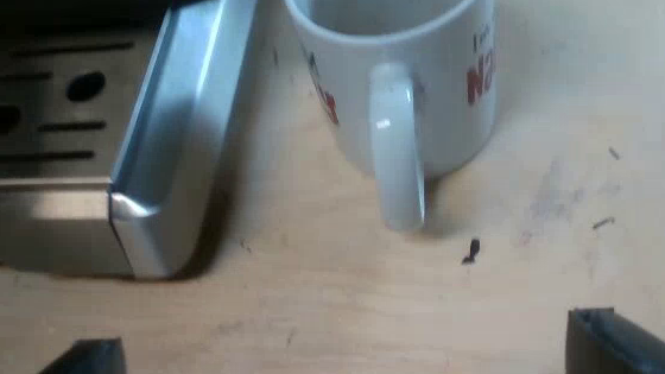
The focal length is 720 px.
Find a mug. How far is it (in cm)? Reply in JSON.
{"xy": [397, 44], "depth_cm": 26.2}
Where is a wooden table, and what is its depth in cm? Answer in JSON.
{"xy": [331, 305], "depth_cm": 31.2}
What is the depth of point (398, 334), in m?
0.30
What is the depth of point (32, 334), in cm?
33.4
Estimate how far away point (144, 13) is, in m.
0.35
